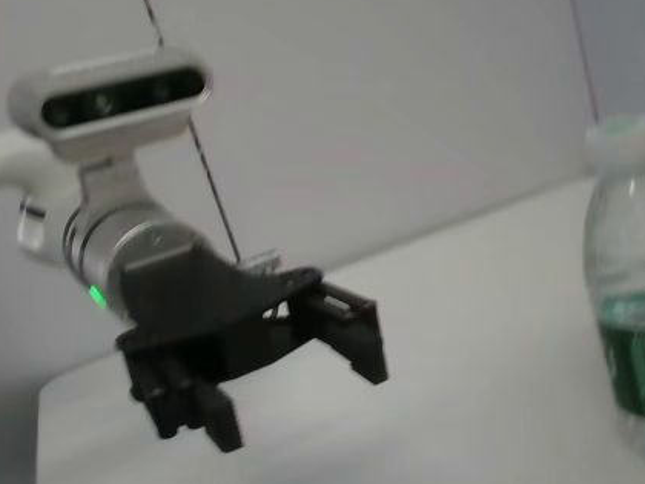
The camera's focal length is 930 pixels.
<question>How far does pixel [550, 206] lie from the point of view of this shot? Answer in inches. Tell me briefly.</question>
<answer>The camera is separated from pixel [550, 206] by 36.0 inches.</answer>
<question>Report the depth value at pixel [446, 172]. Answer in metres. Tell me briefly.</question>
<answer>The distance between the lens and pixel [446, 172] is 0.938 metres.</answer>
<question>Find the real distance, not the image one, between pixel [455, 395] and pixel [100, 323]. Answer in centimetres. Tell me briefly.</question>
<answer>Between pixel [455, 395] and pixel [100, 323], the distance is 40.4 centimetres.</answer>
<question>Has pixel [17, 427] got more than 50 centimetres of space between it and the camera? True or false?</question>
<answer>true</answer>
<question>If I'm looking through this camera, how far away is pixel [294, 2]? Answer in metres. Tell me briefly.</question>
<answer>The range from the camera to pixel [294, 2] is 0.860 metres.</answer>
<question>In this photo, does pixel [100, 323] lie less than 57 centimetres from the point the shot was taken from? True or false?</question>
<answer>false</answer>
